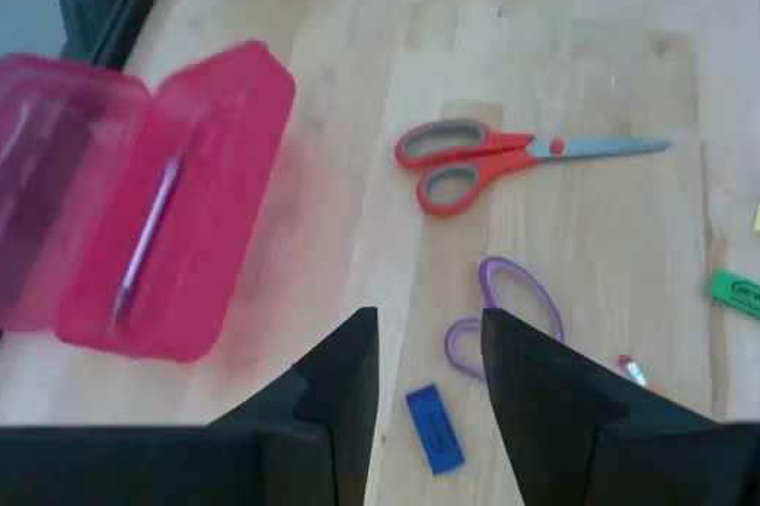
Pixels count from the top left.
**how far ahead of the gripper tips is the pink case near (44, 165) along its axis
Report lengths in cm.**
28.5

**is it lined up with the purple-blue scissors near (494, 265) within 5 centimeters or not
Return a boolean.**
False

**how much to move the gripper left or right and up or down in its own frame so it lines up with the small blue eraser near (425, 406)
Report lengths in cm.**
1.2 to the right, 13.4 down

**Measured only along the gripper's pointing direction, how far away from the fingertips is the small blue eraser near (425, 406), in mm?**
142

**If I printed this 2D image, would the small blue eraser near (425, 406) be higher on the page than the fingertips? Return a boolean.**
False

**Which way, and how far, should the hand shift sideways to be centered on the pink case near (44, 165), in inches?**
11.6 to the left

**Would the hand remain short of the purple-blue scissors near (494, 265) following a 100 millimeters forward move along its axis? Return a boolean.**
True

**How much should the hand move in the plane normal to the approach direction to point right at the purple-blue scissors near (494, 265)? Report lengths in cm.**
5.8 to the right, 6.2 down

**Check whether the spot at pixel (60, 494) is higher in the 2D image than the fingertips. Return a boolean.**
False

